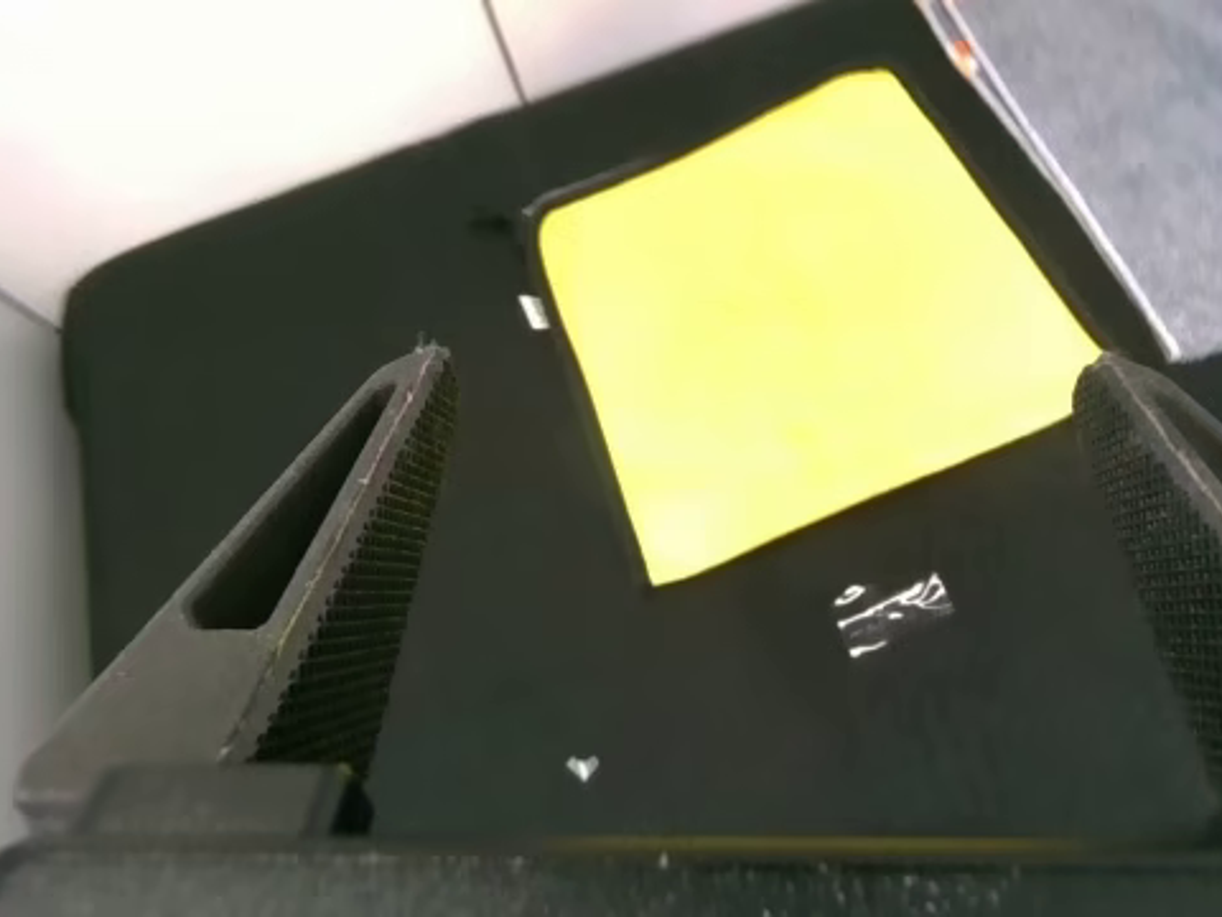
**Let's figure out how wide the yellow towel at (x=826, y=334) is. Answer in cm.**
To fit around the yellow towel at (x=826, y=334), the fingers should spread 27.9cm.

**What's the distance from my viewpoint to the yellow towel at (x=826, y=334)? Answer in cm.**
In camera coordinates, the yellow towel at (x=826, y=334) has a depth of 49.5cm.

